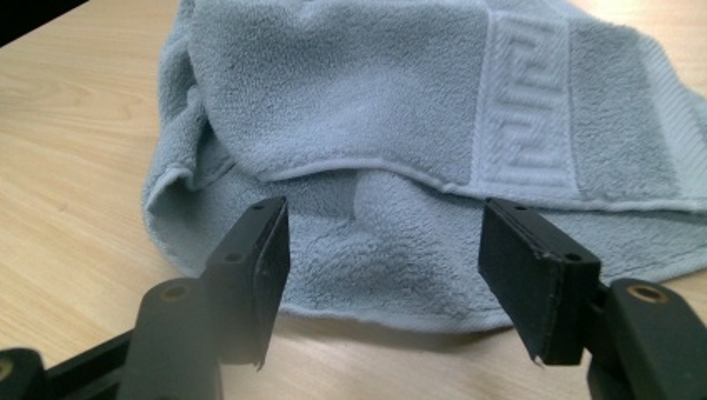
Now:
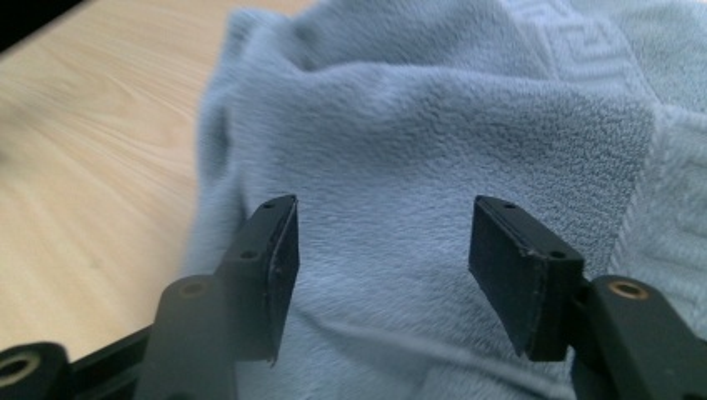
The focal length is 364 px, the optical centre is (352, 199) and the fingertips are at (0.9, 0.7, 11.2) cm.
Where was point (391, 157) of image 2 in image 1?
[317, 63]
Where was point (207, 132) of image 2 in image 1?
[167, 76]
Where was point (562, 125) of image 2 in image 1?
[432, 26]
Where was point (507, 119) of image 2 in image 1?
[395, 24]
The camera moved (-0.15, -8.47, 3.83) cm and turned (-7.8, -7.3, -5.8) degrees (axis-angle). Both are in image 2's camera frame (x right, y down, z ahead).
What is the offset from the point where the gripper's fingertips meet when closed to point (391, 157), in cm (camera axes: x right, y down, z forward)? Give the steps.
Same point in image 1: (317, 63)
Lens distortion: small
With the camera's turn undone = (317, 63) rotated by (7.8, 7.3, 5.8) degrees = (380, 3)
Disparity in y = 3 - 157 = -154 px
Pixels from centre = 3 - 199 = -196 px
Depth = (focal length × move down - pixels from centre × move ahead) / disparity = (364 × (-8.47) - (-196) × 3.83) / (-154) = (-3083.08 - (-750.68)) / (-154) = -2332.4 / (-154) = 15.1 cm
Right of the camera = (x - centre x) × depth / focal length = (391 - 352) × 15.1 / 364 = 1.6 cm
Down from the camera = (y - centre y) × depth / focal length = (157 - 199) × 15.1 / 364 = -1.7 cm
Offset = (right, down, depth) - fingertips = (1.6, -1.7, 15.1) - (0.9, 0.7, 11.2) = (0.7, -2.4, 3.9) cm
Would the fingertips close on that exact spot? no
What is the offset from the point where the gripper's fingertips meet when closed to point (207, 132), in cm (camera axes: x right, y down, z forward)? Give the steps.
Same point in image 1: (167, 76)
Lens distortion: small
With the camera's turn undone = (167, 76) rotated by (7.8, 7.3, 5.8) degrees = (229, 10)
Disparity in y = 10 - 132 = -122 px
Pixels from centre = 10 - 199 = -189 px
Depth = (focal length × move down - pixels from centre × move ahead) / disparity = (364 × (-8.47) - (-189) × 3.83) / (-122) = (-3083.08 - (-723.87)) / (-122) = -2359.21 / (-122) = 19.3 cm
Right of the camera = (x - centre x) × depth / focal length = (207 - 352) × 19.3 / 364 = -7.7 cm
Down from the camera = (y - centre y) × depth / focal length = (132 - 199) × 19.3 / 364 = -3.6 cm
Offset = (right, down, depth) - fingertips = (-7.7, -3.6, 19.3) - (0.9, 0.7, 11.2) = (-8.6, -4.3, 8.1) cm
Would the fingertips close on that exact spot? no
